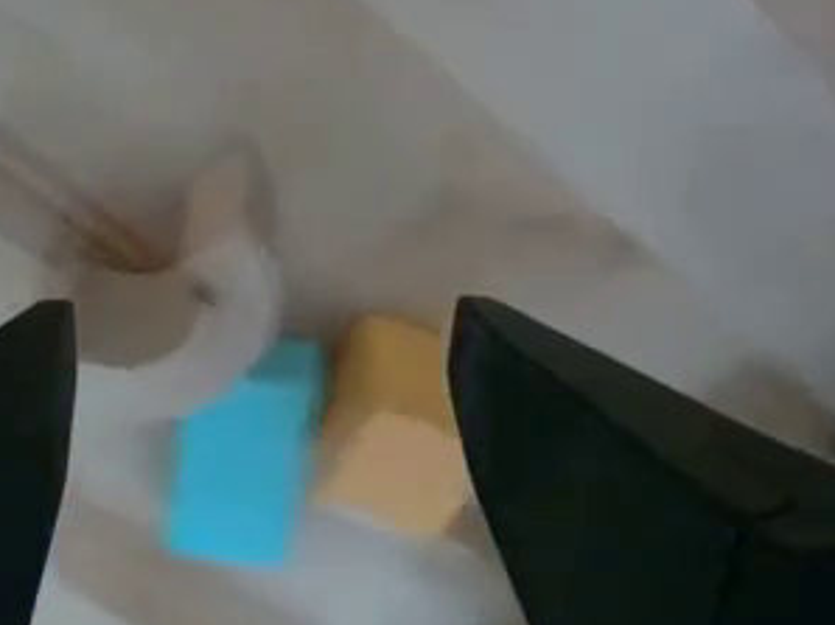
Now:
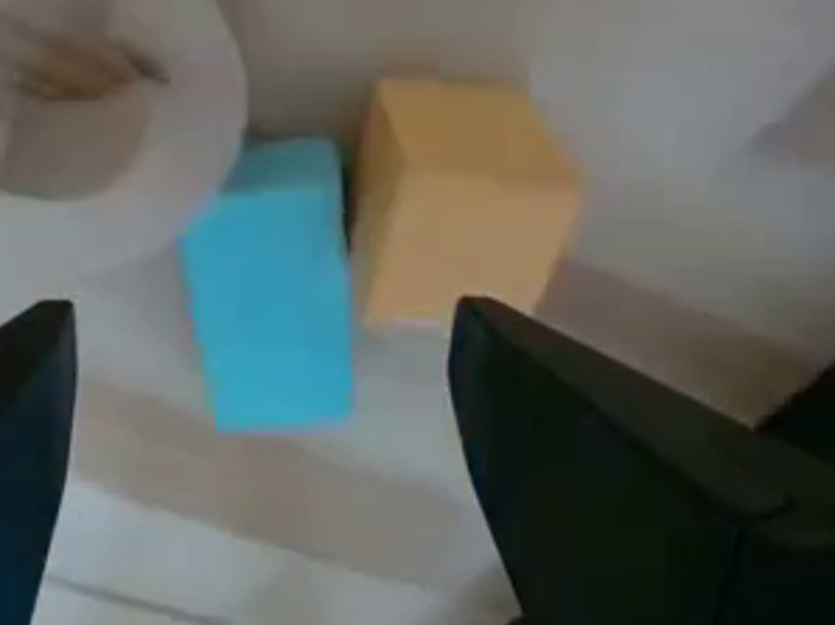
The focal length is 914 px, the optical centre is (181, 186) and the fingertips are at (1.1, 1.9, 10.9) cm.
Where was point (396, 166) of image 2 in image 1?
[367, 386]
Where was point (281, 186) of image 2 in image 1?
[274, 380]
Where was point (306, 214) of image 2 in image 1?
[288, 405]
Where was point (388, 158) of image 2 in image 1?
[361, 378]
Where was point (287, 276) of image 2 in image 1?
[261, 448]
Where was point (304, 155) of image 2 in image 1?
[295, 356]
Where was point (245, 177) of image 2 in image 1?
[251, 374]
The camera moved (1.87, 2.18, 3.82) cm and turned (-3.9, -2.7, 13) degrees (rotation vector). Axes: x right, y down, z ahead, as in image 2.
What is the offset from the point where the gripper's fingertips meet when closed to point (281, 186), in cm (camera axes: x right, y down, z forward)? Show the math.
In image 1: (274, 380)
Lens distortion: small
With the camera's turn undone = (274, 380) rotated by (3.9, 2.7, -13) degrees = (350, 287)
Shift in y = 287 − 186 = 101 px
Pixels from centre = 287 − 186 = 101 px
Depth = (focal length × move down − pixels from centre × move ahead) ÷ shift = (914 × 2.18 − 101 × 3.82) ÷ 101 = (1992.52 − 385.82) ÷ 101 = 1606.7 ÷ 101 = 15.9 cm
Right of the camera = (x − centre x) × depth ÷ focal length = (281 − 181) × 15.9 ÷ 914 = 1.7 cm
Down from the camera = (y − centre y) × depth ÷ focal length = (186 − 186) × 15.9 ÷ 914 = 0.0 cm
Offset = (right, down, depth) − fingertips = (1.7, 0.0, 15.9) − (1.1, 1.9, 10.9) = (0.6, -1.9, 5.0) cm
Is that point where the fingertips would close? no
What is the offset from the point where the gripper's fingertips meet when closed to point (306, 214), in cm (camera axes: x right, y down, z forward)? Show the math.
In image 1: (288, 405)
Lens distortion: small
With the camera's turn undone = (288, 405) rotated by (3.9, 2.7, -13) degrees = (369, 308)
Shift in y = 308 − 214 = 94 px
Pixels from centre = 308 − 186 = 122 px
Depth = (focal length × move down − pixels from centre × move ahead) ÷ shift = (914 × 2.18 − 122 × 3.82) ÷ 94 = (1992.52 − 466.04) ÷ 94 = 1526.48 ÷ 94 = 16.2 cm
Right of the camera = (x − centre x) × depth ÷ focal length = (306 − 181) × 16.2 ÷ 914 = 2.2 cm
Down from the camera = (y − centre y) × depth ÷ focal length = (214 − 186) × 16.2 ÷ 914 = 0.5 cm
Offset = (right, down, depth) − fingertips = (2.2, 0.5, 16.2) − (1.1, 1.9, 10.9) = (1.1, -1.4, 5.3) cm
Is that point where the fingertips would close? no
